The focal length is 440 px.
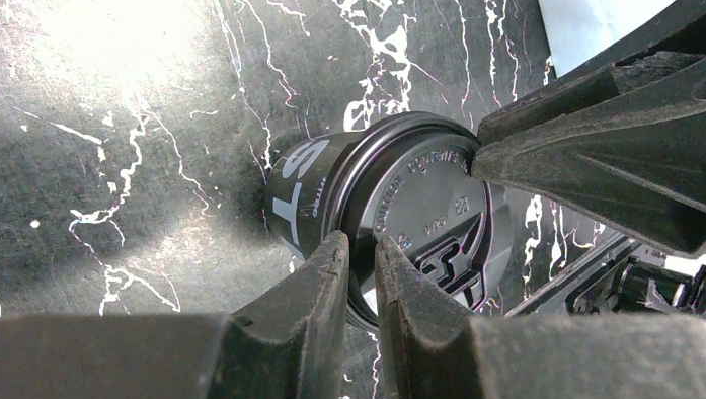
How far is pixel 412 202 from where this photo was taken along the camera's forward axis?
156mm

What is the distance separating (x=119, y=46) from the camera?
0.616 feet

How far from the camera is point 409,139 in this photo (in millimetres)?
155

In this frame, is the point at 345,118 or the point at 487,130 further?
the point at 345,118

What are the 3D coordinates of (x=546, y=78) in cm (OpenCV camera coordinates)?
(15.9, -9.9, 35.1)

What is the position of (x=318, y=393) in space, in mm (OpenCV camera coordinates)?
(-6, 35, 80)

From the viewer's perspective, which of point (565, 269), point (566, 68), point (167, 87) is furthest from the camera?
point (565, 269)

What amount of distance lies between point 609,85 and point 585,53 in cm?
21.2

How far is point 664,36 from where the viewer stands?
129mm

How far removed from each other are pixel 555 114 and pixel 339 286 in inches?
4.09

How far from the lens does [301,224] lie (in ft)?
0.582

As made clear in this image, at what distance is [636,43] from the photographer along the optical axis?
13.6 centimetres

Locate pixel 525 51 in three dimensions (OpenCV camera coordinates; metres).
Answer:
(0.133, -0.115, 0.331)

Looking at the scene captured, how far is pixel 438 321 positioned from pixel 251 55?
0.601 feet

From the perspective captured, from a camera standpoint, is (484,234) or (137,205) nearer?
(484,234)

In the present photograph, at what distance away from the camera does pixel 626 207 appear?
0.148 metres

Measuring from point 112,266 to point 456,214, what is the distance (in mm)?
156

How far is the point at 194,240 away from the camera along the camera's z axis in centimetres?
22.1

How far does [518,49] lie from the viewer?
0.326 m

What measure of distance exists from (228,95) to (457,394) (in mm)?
201

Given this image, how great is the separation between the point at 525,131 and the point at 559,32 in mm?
229

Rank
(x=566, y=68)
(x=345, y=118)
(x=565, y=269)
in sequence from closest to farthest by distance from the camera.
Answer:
(x=345, y=118) → (x=566, y=68) → (x=565, y=269)

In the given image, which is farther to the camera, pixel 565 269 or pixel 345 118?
pixel 565 269
